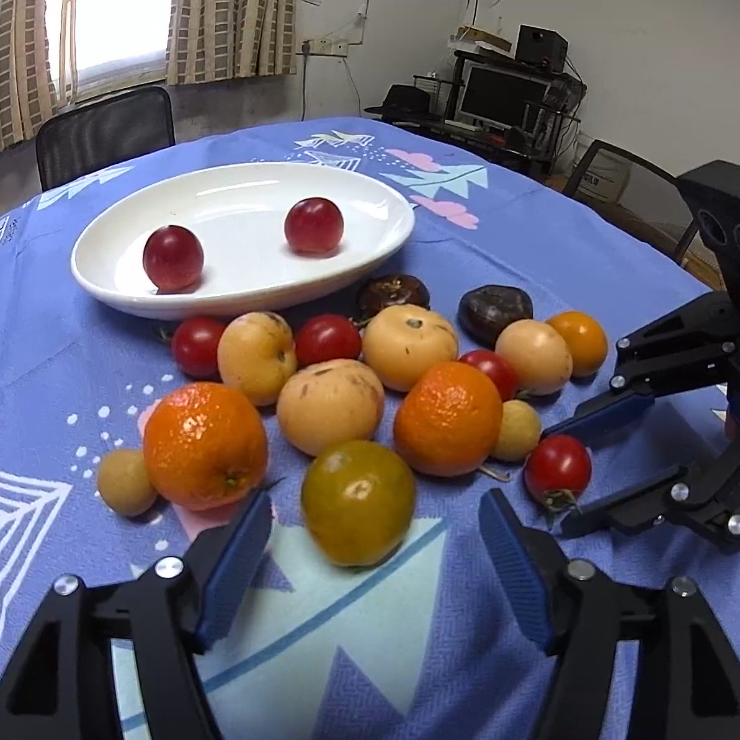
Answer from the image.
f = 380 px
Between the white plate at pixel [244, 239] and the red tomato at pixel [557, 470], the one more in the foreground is the red tomato.
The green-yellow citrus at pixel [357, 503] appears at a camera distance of 110 mm.
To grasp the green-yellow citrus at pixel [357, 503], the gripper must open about 36 mm.
